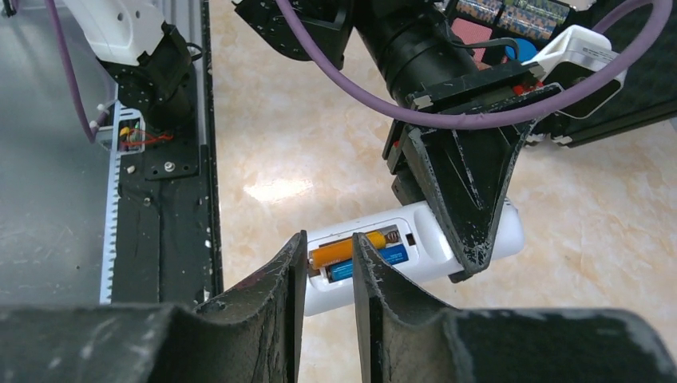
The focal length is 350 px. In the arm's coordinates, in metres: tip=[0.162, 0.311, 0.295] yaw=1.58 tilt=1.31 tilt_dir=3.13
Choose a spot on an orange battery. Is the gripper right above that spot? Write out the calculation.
Orange battery: at (334, 253)
Spot straight below the gripper: (325, 262)
Gap right in the image ≈ 0.005 m
Gap up in the image ≈ 0.005 m
Image right, in the arm's axes = (cos(yaw), sin(yaw)) = (cos(1.58), sin(1.58)) = (-0.009, 1.000)
Image up, in the arm's axes = (-sin(yaw), cos(yaw)) = (-1.000, -0.009)
Move = gap right × image right + gap up × image up = 0.005 × (-0.009, 1.000) + 0.005 × (-1.000, -0.009) = (-0.005, 0.005) m
New position = tip + move = (0.162, 0.311) + (-0.005, 0.005) = (0.157, 0.316) m
Length of the move = √((-0.005)² + 0.005²) = 0.007 m
Lined up (within 0.02 m)? 0.007 < 0.02, so yes
